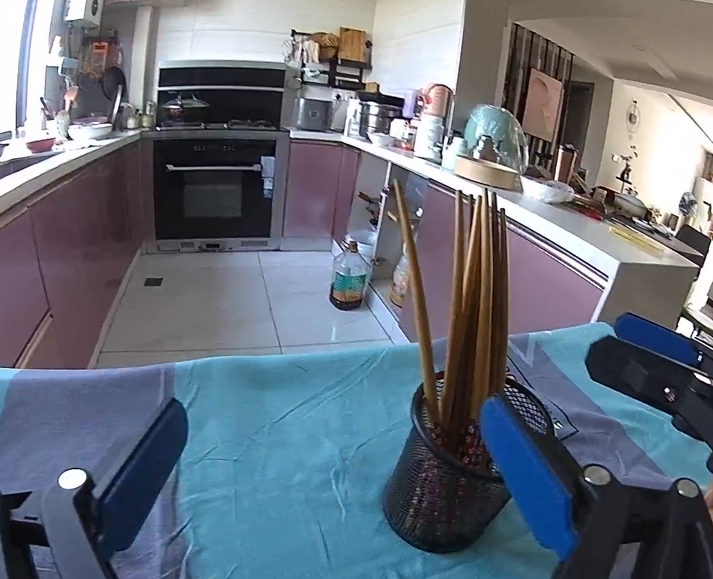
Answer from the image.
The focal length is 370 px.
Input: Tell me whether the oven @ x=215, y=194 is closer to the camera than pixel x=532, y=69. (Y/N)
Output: Y
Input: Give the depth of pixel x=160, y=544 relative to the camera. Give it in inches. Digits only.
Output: 6.2
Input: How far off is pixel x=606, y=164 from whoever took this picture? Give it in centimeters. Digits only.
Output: 369.2
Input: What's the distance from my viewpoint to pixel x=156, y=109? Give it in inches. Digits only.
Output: 75.5
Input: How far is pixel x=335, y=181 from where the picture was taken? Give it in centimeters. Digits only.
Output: 226.1
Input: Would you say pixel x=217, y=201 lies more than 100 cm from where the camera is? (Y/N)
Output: Y
